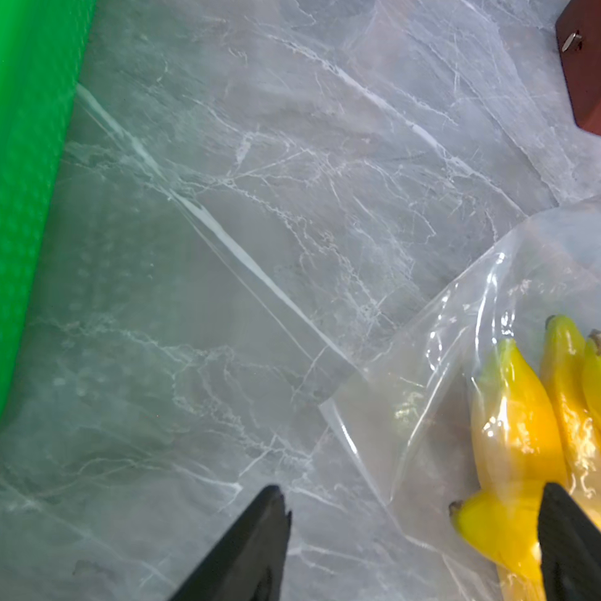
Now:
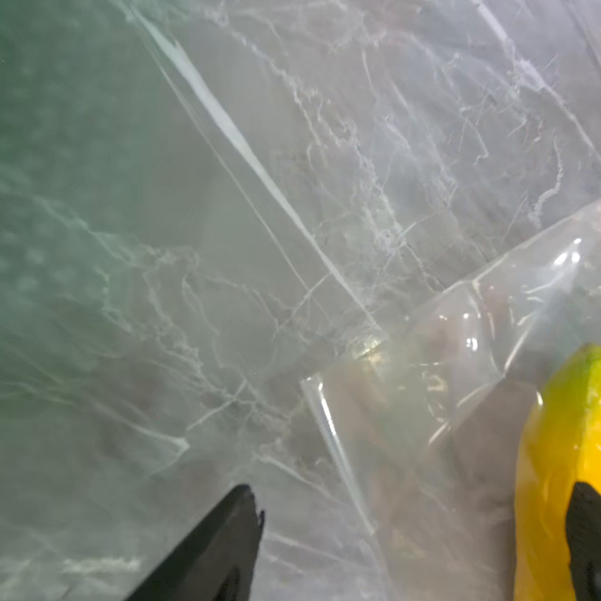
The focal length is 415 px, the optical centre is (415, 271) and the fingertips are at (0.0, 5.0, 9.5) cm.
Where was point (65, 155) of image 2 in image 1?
[138, 298]
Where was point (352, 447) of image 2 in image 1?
[360, 445]
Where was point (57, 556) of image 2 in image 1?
[161, 579]
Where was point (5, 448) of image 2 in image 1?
[120, 506]
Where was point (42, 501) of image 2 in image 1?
[148, 540]
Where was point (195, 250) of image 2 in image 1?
[230, 346]
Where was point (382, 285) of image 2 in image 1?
[367, 347]
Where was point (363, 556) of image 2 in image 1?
[379, 556]
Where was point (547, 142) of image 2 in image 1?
[481, 214]
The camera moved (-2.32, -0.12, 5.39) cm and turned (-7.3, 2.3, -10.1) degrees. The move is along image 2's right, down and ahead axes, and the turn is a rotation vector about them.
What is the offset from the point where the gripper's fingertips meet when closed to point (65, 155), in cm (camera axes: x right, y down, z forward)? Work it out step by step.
Same point in image 1: (138, 298)
Lens distortion: small
With the camera's turn undone = (138, 298) rotated by (7.3, -2.3, 10.1) degrees = (115, 193)
Shift in x = 115 - 65 = 50 px
Pixels from centre = 115 - 415 = -300 px
Depth = (focal length * move right - pixels from centre * move ahead) / shift = (415 * (-2.32) - (-300) * 5.39) / 50 = (-962.8 - (-1617)) / 50 = 654.2 / 50 = 13.1 cm
Right of the camera ≈ -11.0 cm
Down from the camera ≈ -3.4 cm
Offset = (right, down, depth) - fingertips = (-11.0, -3.4, 13.1) - (0.0, 5.0, 9.5) = (-11.0, -8.4, 3.6) cm
Would the fingertips close on that exact spot? no
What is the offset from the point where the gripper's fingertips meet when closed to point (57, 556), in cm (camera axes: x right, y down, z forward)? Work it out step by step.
Same point in image 1: (161, 579)
Lens distortion: small, but non-square pixels can throw off triangulation
Depth ≈ 10.9 cm
Right of the camera ≈ -9.4 cm
Down from the camera ≈ 7.1 cm
Offset = (right, down, depth) - fingertips = (-9.4, 7.1, 10.9) - (0.0, 5.0, 9.5) = (-9.4, 2.1, 1.4) cm
Would the fingertips close on that exact spot? no
